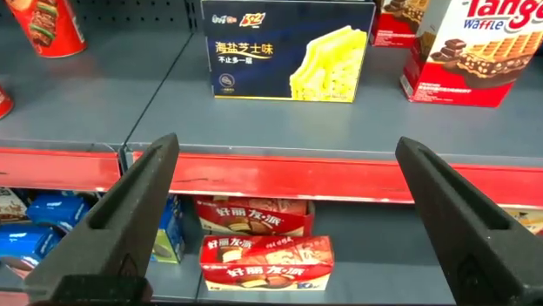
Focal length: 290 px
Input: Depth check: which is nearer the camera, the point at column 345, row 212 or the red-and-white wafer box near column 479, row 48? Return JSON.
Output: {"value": "red-and-white wafer box near column 479, row 48"}
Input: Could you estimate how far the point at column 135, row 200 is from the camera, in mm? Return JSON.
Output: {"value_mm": 83}
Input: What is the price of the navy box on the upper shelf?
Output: The price of the navy box cannot be determined from the photo.
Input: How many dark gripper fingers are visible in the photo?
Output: Two fingers
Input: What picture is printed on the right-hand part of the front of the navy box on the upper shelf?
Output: It shows a pale yellow, cracker-like food item.
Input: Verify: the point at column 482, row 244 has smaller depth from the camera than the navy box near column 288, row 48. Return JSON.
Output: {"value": true}
